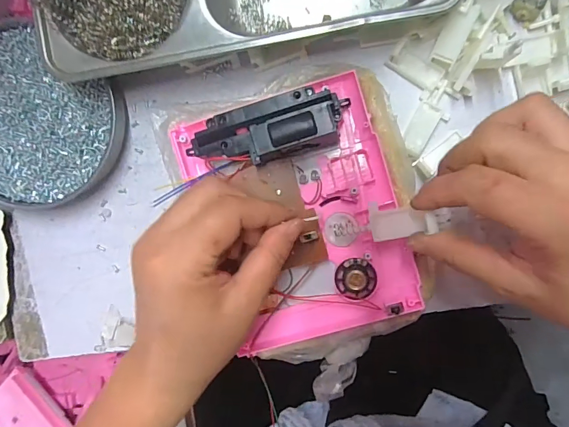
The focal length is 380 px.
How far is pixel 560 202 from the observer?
0.15 m

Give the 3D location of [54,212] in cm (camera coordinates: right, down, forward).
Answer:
(-18.7, -0.1, 32.8)

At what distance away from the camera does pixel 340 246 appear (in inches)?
10.50

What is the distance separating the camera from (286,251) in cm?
22.1

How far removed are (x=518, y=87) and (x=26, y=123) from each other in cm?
37.3

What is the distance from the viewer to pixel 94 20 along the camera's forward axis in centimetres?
26.6

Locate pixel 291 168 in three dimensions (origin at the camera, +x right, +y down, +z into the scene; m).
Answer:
(0.005, -0.031, 0.264)

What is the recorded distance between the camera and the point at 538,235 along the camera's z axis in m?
0.16

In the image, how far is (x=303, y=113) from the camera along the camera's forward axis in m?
0.23

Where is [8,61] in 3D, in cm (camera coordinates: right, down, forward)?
(-20.7, -11.5, 30.4)

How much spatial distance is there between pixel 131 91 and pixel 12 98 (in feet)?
0.29

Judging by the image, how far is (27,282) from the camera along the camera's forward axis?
0.34 metres

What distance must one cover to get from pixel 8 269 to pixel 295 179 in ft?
0.83

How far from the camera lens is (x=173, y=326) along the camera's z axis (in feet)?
0.64

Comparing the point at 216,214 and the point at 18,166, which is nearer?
the point at 216,214

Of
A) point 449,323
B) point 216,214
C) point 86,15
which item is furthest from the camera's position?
point 449,323

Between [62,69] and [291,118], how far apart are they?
16.4cm

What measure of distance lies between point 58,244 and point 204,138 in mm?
174

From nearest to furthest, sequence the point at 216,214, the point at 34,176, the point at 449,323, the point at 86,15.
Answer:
the point at 216,214
the point at 86,15
the point at 34,176
the point at 449,323

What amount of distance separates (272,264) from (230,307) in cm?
3.2

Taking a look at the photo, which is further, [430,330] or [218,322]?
[430,330]

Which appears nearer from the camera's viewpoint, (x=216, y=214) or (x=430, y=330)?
(x=216, y=214)

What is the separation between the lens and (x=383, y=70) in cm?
28.2
